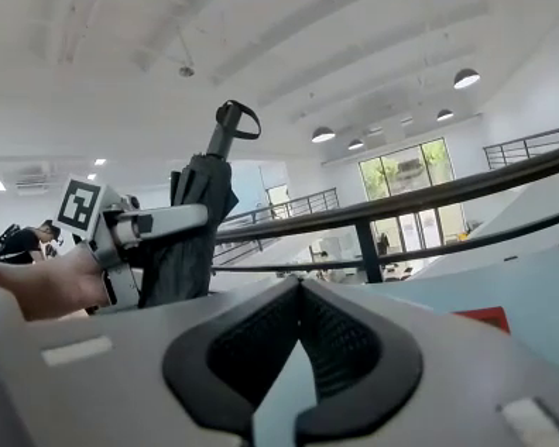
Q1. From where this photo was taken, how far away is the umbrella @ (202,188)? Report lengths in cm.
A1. 25.5 cm from the camera.

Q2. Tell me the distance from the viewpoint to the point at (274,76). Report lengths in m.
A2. About 3.675 m.

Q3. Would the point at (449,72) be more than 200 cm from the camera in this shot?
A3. yes

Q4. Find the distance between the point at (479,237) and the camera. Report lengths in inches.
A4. Its depth is about 23.1 in.

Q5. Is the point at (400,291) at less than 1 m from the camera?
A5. yes

